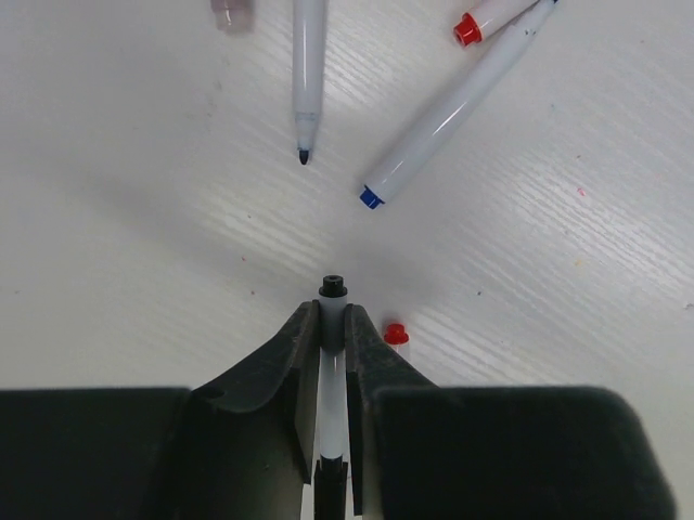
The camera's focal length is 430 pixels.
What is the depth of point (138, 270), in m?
0.17
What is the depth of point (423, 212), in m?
0.15
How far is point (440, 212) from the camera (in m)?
0.15
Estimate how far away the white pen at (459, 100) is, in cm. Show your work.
Real size: about 1.0 cm
Endpoints: (448, 90), (471, 111)
Apparent size = sqrt((471 - 448)^2 + (111 - 90)^2) = 31 px
Depth = focal length * real size / apparent size = 430 * 1.0 / 31 = 13.9 cm
